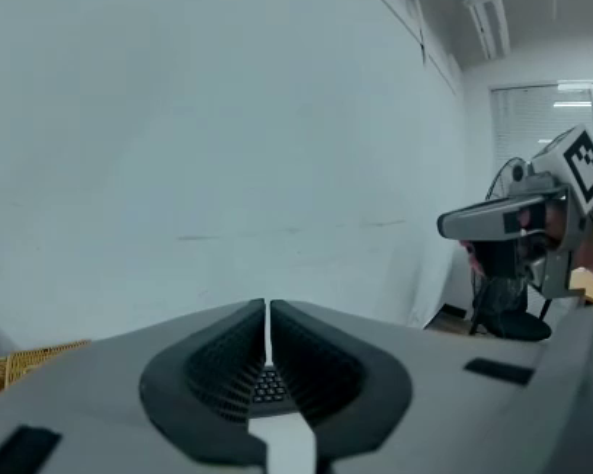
(1) The point at (118, 106) is how far from the camera?
Solution: around 0.248 metres
(2) Of the point at (340, 269) and the point at (67, 151), which lies nearer to the camera?
Solution: the point at (67, 151)
(3) I want to know how far the point at (130, 21) is from the camera.
Solution: around 0.198 metres
(4) Say which is more distant from the camera: the point at (454, 143) or the point at (369, 221).
Solution: the point at (454, 143)
